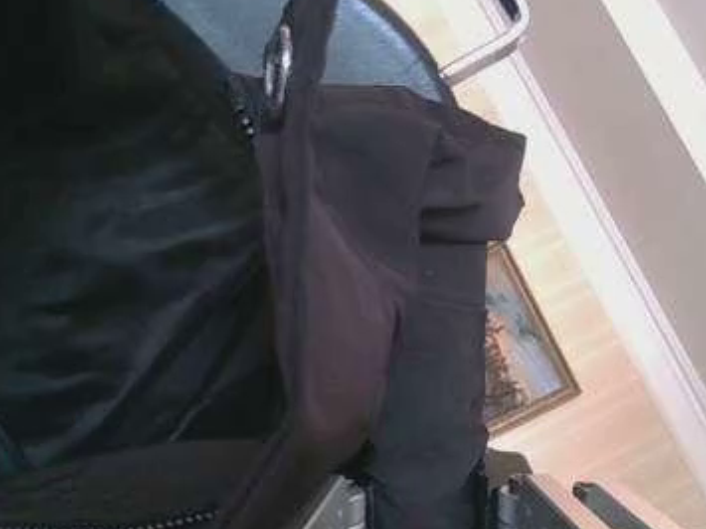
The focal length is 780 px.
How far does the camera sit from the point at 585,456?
3559 millimetres

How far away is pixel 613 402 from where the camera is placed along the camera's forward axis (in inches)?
141.81

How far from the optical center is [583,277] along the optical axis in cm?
370.1

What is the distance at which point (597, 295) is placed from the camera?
3686mm

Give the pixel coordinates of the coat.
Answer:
[54, 305]

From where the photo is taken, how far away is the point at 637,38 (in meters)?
2.808

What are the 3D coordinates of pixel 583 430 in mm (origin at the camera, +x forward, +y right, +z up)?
(3579, 1079, -777)

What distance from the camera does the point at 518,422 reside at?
3575 millimetres

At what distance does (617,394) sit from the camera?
3.607 m

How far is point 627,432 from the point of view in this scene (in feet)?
11.741
